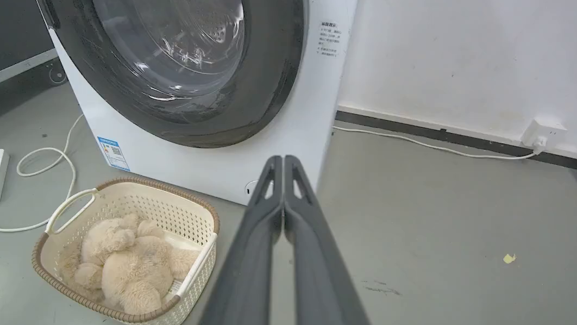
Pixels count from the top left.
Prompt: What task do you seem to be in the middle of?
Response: Probably doing laundry

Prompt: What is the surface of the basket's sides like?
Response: The basket's sides have a lattice-like texture with many small holes.

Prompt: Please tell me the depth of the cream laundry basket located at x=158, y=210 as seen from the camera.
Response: 60.3 cm

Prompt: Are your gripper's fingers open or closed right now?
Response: Closed, or nearly so

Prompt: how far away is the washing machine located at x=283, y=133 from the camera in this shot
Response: 50.5 cm

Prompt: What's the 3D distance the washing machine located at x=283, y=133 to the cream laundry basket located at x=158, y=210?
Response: 34.5 cm

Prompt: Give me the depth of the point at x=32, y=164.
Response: 77.6 cm

